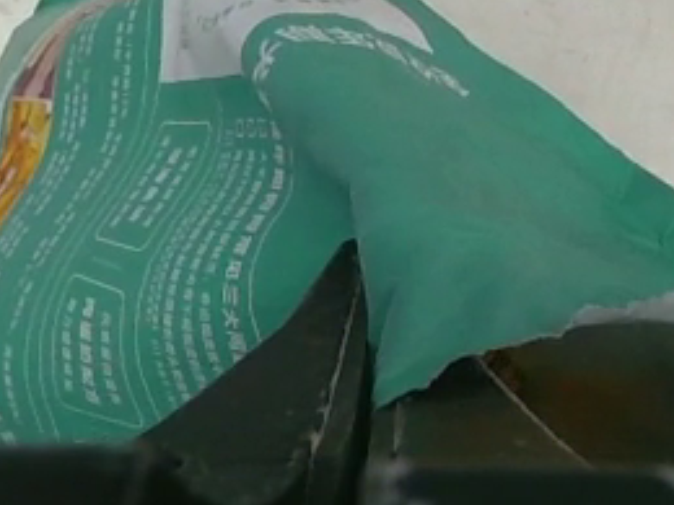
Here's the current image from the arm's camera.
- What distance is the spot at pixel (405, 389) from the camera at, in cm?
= 9.3
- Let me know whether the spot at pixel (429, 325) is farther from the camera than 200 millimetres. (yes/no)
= no
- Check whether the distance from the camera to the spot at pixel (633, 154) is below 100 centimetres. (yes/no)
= yes
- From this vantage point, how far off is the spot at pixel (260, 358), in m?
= 0.102
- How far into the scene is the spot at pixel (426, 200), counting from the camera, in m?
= 0.117
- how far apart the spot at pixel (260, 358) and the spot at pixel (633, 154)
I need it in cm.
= 44.5
